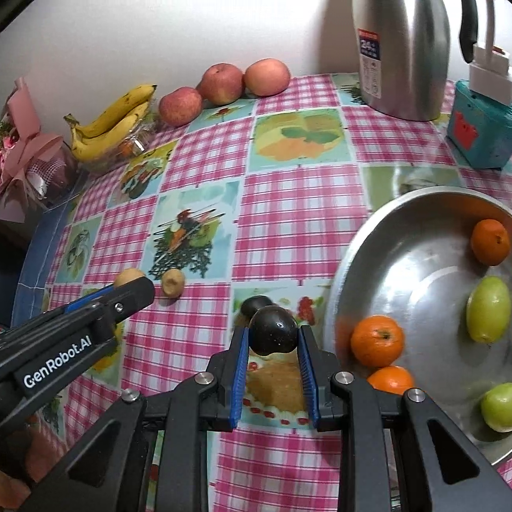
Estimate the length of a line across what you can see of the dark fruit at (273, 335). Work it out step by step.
Physical size ~ 2.5 cm
Edge pixels: (273, 305), (273, 353)
Apparent size = 353 - 305 = 48 px
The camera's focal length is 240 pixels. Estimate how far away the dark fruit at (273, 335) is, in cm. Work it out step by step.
Depth = focal length * physical size / apparent size = 240 * 2.5 / 48 = 12.5 cm
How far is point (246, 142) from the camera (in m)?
0.273
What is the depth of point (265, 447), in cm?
15.2
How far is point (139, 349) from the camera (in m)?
0.212
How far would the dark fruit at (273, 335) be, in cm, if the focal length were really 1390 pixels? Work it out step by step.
Depth = focal length * physical size / apparent size = 1390 * 2.5 / 48 = 72.4 cm
